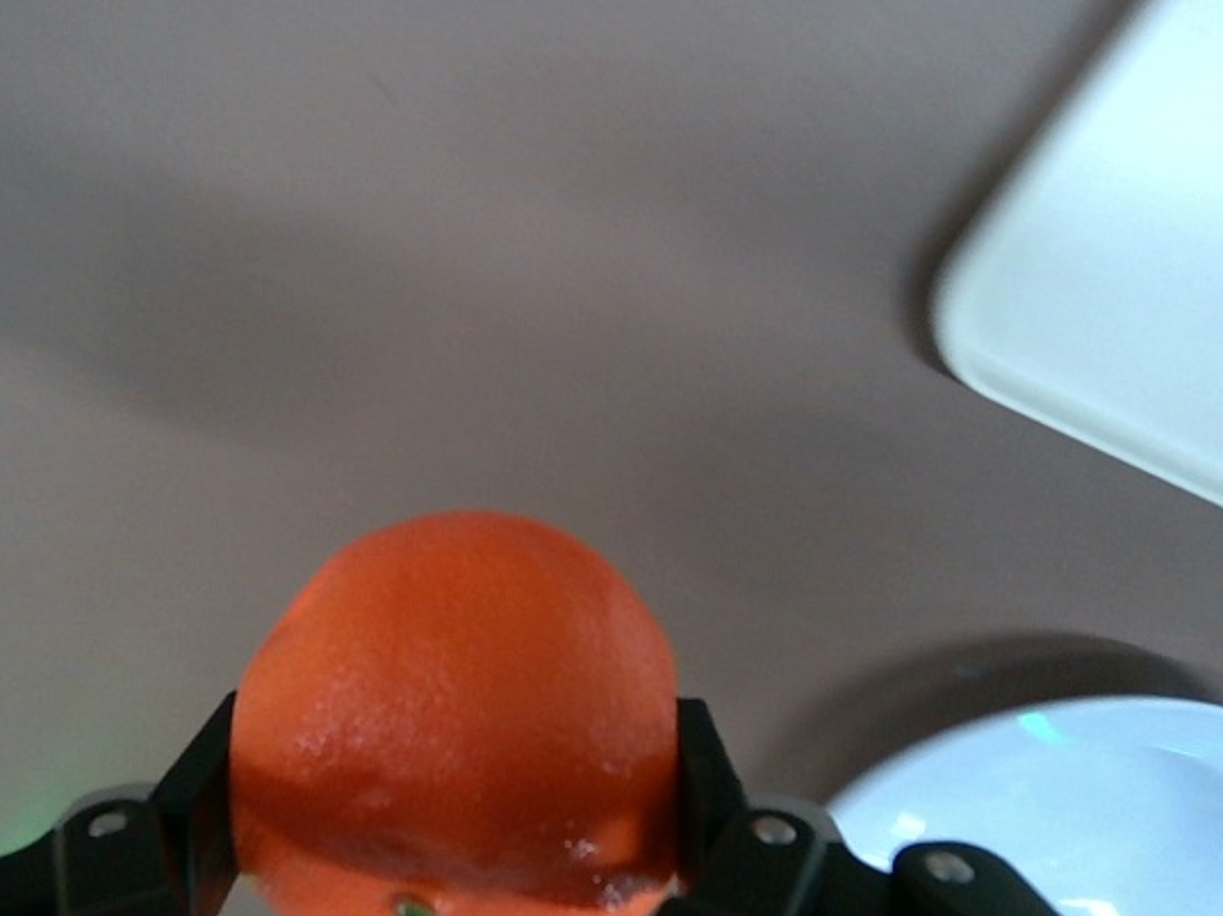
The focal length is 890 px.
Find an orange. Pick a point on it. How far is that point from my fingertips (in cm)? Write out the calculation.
Where the fingertips would meet: pixel (466, 762), depth ≈ 16.4 cm
Orange: pixel (456, 716), depth ≈ 12.2 cm
Forward = object depth - fingertip depth = 12.2 - 16.4 = -4.2 cm
Right of the fingertips ≈ 0.1 cm
Down from the fingertips ≈ -2.2 cm
Total distance = √(forward² + right² + down²) = √((-4.2)² + 0.1² + (-2.2)²) = 4.7 cm
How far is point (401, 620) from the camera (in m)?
0.131
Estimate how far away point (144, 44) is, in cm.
24.5
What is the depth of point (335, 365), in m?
0.293
